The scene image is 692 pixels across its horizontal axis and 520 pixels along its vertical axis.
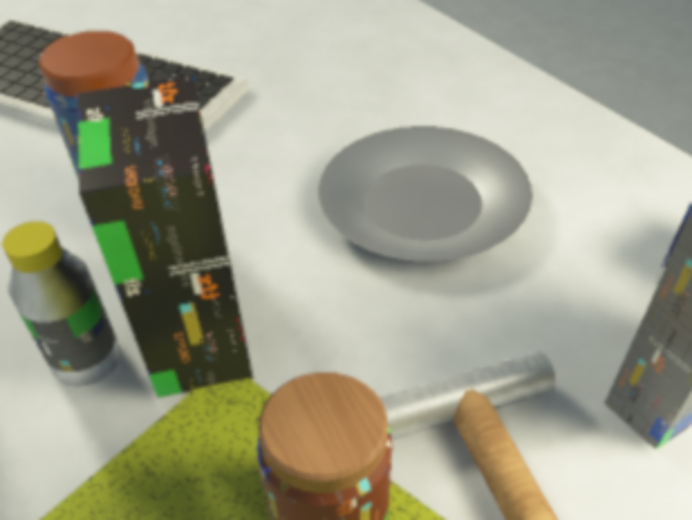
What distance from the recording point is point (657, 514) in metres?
0.391

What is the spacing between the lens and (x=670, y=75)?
7.900ft

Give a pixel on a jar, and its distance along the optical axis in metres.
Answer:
(325, 467), 0.307 metres

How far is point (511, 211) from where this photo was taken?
1.830 ft

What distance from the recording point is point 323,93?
70.9cm

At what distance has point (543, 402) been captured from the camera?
447 mm
